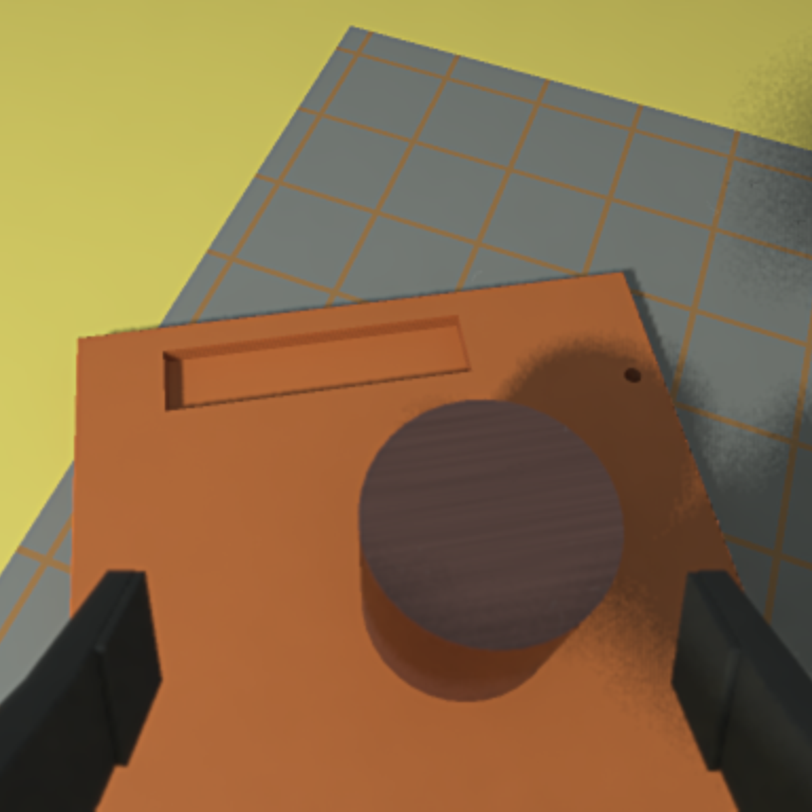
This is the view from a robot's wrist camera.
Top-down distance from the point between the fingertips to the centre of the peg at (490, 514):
2.7 cm
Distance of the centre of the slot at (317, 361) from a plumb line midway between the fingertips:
8.8 cm
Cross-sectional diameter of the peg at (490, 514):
4.6 cm
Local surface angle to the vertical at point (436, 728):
90°
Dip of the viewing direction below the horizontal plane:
61°
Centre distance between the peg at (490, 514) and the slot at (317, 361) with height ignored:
7.2 cm
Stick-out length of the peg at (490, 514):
5.1 cm
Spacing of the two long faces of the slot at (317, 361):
1.8 cm
